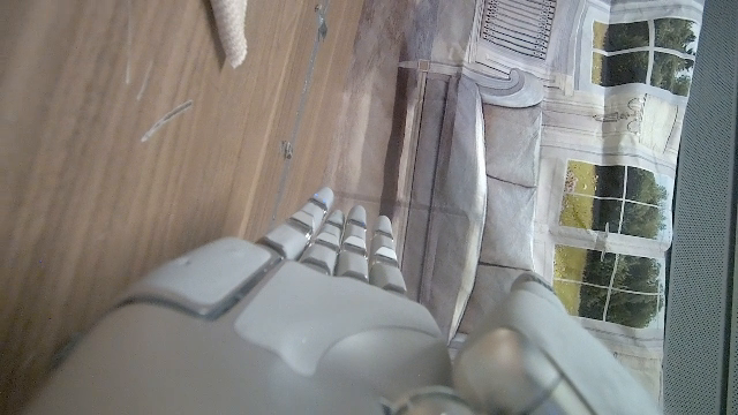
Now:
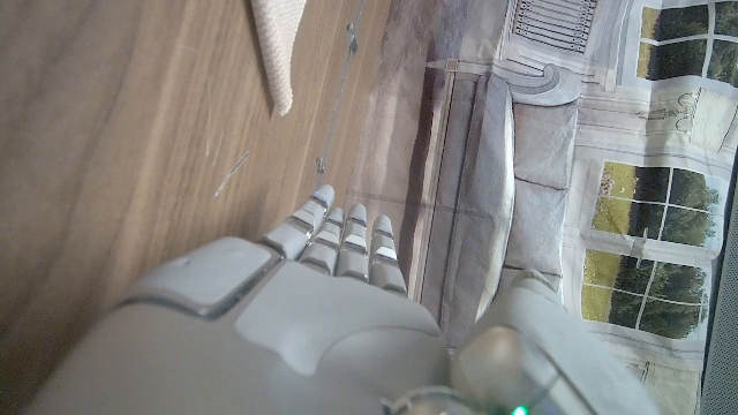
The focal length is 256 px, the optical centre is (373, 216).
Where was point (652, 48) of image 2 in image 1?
[603, 58]
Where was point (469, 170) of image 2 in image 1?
[443, 167]
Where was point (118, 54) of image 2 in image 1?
out of view
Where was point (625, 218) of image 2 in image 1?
[589, 213]
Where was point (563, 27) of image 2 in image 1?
[526, 34]
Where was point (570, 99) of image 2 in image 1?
[534, 102]
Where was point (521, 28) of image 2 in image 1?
[488, 33]
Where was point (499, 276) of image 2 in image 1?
[475, 273]
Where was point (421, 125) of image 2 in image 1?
[395, 122]
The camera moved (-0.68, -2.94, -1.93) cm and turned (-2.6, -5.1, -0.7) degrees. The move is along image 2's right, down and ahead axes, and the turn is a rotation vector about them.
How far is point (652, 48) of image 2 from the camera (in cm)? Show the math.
Same point in image 1: (603, 58)
Lens distortion: small, but non-square pixels can throw off triangulation
Depth by eye ~ 60.1 cm
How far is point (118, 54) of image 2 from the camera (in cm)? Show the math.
Same point in image 1: out of view, so can't triangulate
Depth by eye ~ 8.5 cm
